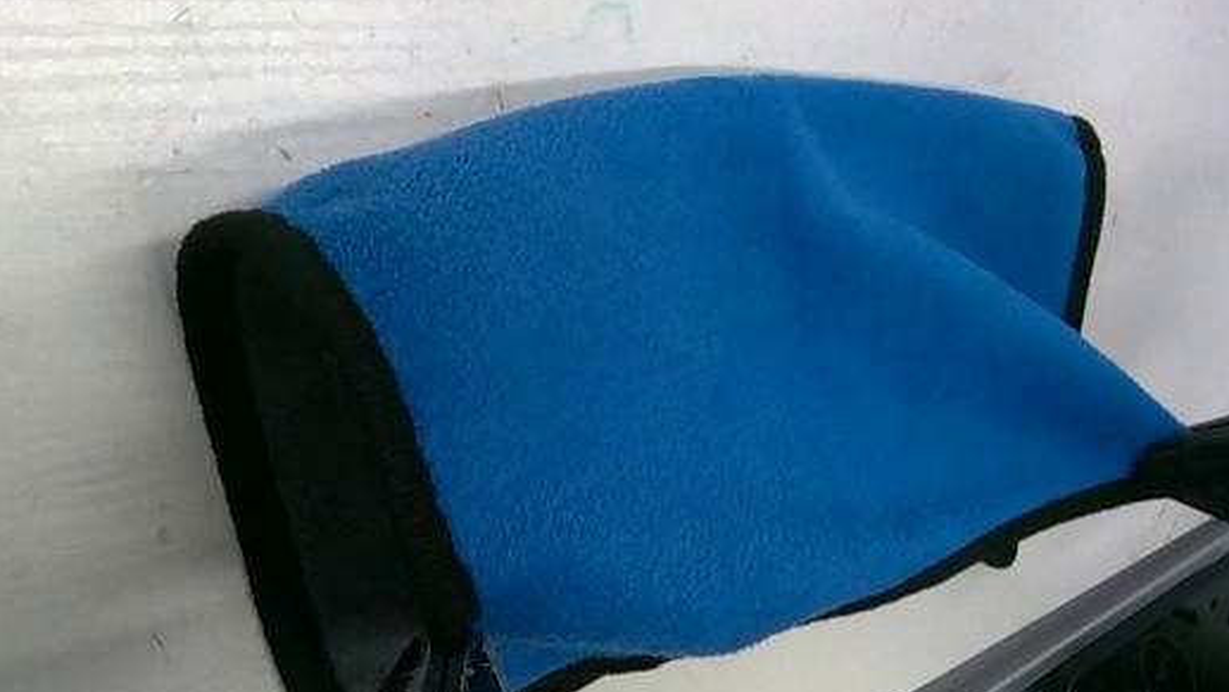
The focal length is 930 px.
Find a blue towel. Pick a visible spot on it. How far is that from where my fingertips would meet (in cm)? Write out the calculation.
Where the fingertips would meet: pixel (453, 641), depth: about 14.8 cm
Blue towel: pixel (688, 367), depth: about 20.3 cm
Ahead = object depth - fingertip depth = 20.3 - 14.8 = 5.5 cm
Right of the fingertips: about 4.8 cm
Down from the fingertips: about -5.1 cm
Total distance = sqrt(ahead^2 + right^2 + down^2) = sqrt(5.5^2 + 4.8^2 + (-5.1)^2) = 8.9 cm
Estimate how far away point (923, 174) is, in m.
0.254
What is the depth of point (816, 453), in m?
0.225
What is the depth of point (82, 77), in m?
0.153
